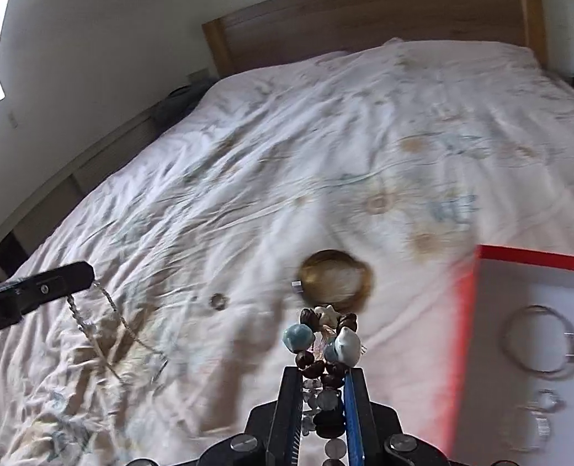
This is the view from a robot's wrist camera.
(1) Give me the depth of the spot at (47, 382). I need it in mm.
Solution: It's about 345 mm away.
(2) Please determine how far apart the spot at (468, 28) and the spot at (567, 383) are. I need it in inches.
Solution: Somewhere around 70 in.
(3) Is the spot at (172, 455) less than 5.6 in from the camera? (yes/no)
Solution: no
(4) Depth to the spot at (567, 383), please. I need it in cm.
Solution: I'd say 18 cm.
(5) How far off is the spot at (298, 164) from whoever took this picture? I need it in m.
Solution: Approximately 0.62 m.
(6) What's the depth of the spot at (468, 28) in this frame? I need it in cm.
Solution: Approximately 133 cm.
